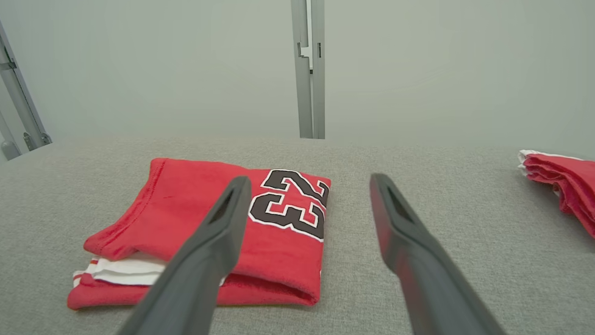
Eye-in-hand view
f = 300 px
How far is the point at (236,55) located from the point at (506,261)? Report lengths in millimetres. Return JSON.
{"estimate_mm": 769}

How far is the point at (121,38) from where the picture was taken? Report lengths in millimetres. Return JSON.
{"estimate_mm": 873}

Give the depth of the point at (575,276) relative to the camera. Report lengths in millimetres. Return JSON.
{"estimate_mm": 251}

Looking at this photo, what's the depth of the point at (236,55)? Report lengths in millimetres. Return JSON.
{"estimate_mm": 824}

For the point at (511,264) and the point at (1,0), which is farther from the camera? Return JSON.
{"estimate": "point at (1,0)"}

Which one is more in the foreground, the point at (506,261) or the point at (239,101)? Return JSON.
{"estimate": "point at (506,261)"}

